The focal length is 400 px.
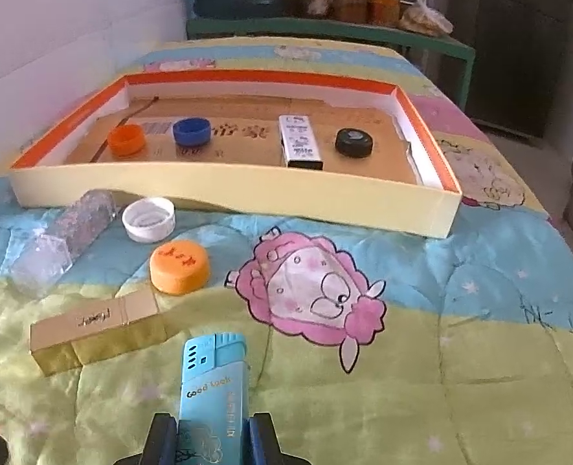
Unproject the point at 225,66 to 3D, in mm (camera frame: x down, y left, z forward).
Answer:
(-248, 78, 552)

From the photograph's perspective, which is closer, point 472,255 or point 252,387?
point 252,387

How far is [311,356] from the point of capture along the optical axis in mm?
163

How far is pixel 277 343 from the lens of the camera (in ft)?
0.55

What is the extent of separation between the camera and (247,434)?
0.11 m

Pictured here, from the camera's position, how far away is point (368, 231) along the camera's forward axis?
237 millimetres

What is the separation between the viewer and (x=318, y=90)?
410mm

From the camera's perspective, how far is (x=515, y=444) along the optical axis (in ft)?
0.44

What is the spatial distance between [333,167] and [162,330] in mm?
182

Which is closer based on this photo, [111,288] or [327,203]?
[111,288]

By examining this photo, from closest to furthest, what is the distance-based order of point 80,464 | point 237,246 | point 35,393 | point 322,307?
point 80,464
point 35,393
point 322,307
point 237,246

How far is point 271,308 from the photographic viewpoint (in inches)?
7.25

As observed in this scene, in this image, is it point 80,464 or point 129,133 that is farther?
point 129,133

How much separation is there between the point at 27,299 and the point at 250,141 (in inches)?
8.06

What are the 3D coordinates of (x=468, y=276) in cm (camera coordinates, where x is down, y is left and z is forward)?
(2.0, -10.6, 21.5)

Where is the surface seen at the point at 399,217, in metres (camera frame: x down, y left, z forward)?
(-0.011, -0.068, 0.234)

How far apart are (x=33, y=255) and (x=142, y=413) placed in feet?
0.37

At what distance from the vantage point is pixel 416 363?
0.539ft

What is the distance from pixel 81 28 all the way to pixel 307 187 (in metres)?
0.47

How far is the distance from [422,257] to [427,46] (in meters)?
1.01

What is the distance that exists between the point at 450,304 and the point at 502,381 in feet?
0.16

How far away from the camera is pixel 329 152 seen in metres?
0.31

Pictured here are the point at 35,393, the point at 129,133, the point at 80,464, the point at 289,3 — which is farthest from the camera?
the point at 289,3
